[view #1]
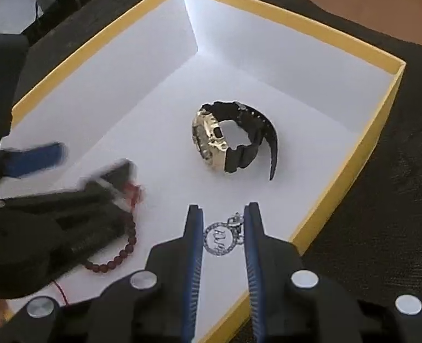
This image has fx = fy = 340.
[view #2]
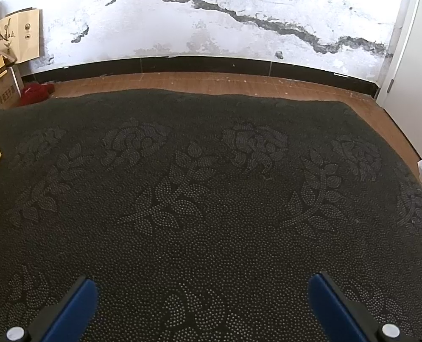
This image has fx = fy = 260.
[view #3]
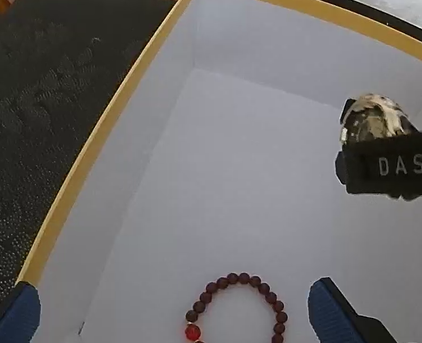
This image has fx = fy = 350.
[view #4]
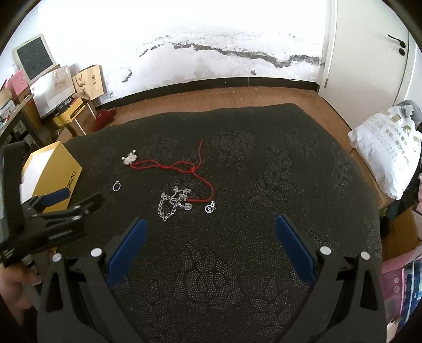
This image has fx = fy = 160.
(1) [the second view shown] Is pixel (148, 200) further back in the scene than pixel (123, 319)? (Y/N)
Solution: Y.
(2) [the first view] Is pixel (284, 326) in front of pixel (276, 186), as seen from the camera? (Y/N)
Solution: Y.
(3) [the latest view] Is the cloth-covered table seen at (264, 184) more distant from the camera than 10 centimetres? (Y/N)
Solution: Y.
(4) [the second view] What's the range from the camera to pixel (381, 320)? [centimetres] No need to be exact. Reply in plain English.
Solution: The depth is 18 centimetres.
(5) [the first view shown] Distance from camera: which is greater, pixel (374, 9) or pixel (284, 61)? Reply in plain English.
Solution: The farther one is pixel (374, 9).
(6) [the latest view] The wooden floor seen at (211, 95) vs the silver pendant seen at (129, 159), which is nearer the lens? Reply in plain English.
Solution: The silver pendant is closer.
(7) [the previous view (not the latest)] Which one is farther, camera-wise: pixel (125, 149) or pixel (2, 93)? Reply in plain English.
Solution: I'd go with pixel (2, 93).
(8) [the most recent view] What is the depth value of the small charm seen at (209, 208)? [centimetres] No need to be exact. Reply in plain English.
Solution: About 25 centimetres.
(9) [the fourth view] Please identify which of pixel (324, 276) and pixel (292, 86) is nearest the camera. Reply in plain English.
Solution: Pixel (324, 276) is closer to the camera.
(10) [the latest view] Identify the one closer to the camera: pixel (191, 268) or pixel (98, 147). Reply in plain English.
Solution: Pretty sure it's pixel (191, 268).
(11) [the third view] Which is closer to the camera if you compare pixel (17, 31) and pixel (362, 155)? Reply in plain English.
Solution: Pixel (362, 155).
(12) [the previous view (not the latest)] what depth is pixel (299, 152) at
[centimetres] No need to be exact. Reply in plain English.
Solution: About 29 centimetres.
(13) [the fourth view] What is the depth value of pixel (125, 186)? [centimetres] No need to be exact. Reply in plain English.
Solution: 29 centimetres.
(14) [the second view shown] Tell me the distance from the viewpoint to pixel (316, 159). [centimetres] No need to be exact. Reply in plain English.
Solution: I'd estimate 33 centimetres.
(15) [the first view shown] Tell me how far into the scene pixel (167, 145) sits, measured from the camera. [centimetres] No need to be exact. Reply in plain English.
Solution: 33 centimetres from the camera.
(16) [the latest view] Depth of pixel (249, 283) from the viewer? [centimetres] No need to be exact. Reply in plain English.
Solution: Somewhere near 18 centimetres.
